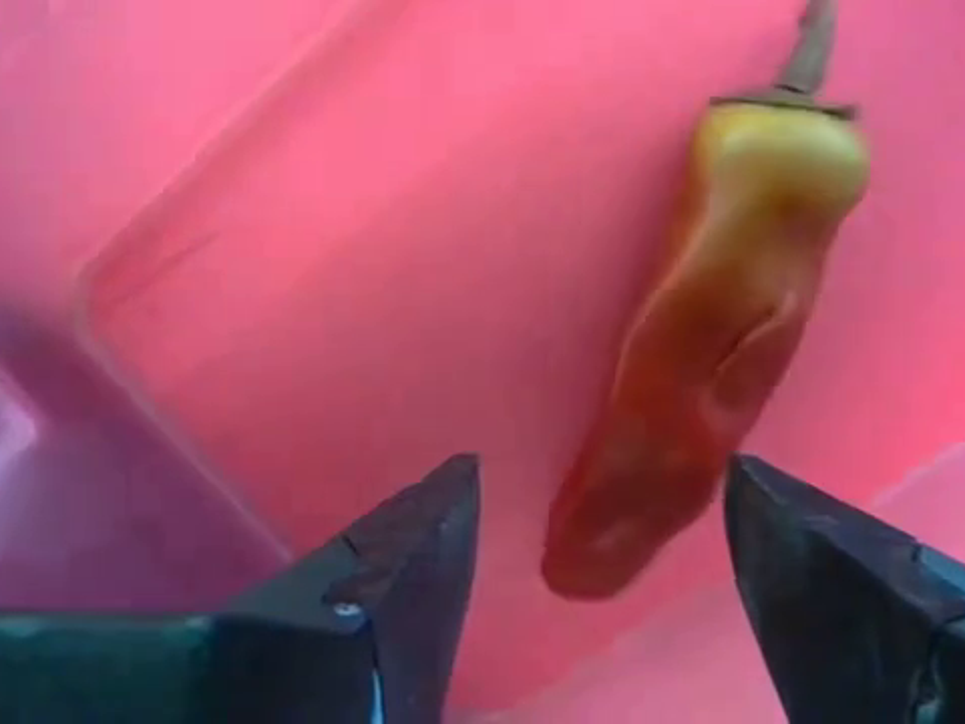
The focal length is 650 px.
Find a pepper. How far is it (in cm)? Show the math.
Location: (779, 177)
Edges: (654, 283), (799, 338)
Apparent span = √((799 − 654)² + (338 − 283)²) = 155 px
Actual span ≈ 3.0 cm
Depth = focal length × actual span ÷ apparent span = 650 × 3.0 ÷ 155 = 12.6 cm
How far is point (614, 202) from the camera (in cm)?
15.2
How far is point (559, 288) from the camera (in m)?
0.159
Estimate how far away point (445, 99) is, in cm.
14.6
